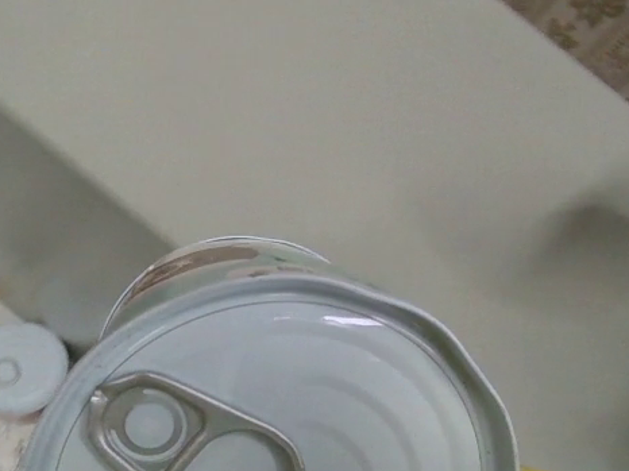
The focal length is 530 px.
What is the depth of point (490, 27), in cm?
24.4
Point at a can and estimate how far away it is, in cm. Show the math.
Position in the image: (277, 450)
Opposite edges: (35, 434), (512, 434)
Span in pixels = 512 - 35 = 477 px
Physical span ~ 6.5 cm
Depth = focal length * physical span / span in pixels = 530 * 6.5 / 477 = 7.2 cm
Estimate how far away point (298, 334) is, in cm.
7.1
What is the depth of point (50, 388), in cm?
41.2
